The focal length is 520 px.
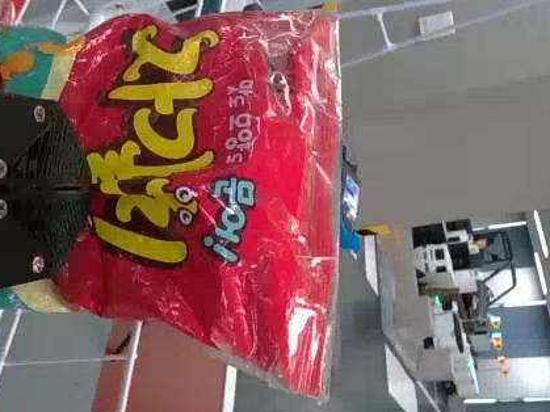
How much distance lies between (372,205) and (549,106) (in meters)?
0.761

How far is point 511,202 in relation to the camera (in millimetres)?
2093

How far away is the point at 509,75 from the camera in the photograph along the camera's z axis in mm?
1639

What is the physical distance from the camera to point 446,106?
1.731m

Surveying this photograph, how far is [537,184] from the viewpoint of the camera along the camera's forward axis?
1.988 meters

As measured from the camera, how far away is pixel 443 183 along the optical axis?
2.036 metres

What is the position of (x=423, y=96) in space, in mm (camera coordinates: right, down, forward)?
(498, -371, 1738)

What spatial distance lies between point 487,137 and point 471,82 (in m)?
0.235

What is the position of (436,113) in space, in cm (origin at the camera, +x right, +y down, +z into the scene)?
(54.6, -31.6, 175.4)

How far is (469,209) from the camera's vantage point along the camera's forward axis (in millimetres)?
2148

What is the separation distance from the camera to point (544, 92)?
164.5 cm

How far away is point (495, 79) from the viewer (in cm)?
165.6

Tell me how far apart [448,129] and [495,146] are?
195 millimetres

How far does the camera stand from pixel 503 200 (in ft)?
6.832

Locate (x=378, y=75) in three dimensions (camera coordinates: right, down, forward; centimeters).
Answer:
(36.2, -46.0, 180.5)
